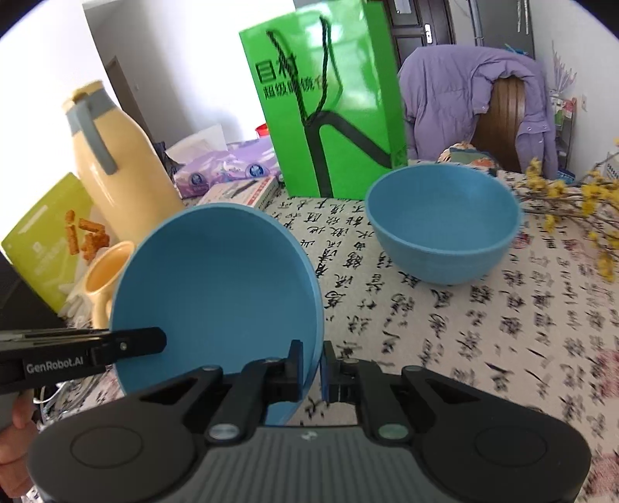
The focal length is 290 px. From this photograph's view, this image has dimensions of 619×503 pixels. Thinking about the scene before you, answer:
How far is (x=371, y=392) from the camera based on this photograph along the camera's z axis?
75 millimetres

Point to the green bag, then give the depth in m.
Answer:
(329, 108), 0.301 m

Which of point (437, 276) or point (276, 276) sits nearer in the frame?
point (276, 276)

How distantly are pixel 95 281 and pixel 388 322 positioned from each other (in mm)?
365

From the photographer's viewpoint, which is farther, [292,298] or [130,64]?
[130,64]

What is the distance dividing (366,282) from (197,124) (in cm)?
356.2

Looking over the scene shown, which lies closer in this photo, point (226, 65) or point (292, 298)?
point (292, 298)

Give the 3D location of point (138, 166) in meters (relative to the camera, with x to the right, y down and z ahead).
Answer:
(-0.262, -0.172, 0.358)

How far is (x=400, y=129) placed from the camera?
334mm

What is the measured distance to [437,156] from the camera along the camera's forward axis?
79.7 centimetres

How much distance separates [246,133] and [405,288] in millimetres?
3126

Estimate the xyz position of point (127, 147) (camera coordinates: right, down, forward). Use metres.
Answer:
(-0.272, -0.196, 0.330)

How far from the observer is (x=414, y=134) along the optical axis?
826mm

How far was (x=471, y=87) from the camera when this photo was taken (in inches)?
24.82

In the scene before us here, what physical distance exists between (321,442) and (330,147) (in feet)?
1.160

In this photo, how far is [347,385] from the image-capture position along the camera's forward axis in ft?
0.294

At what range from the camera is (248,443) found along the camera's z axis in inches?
2.02

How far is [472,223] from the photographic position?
0.264 metres
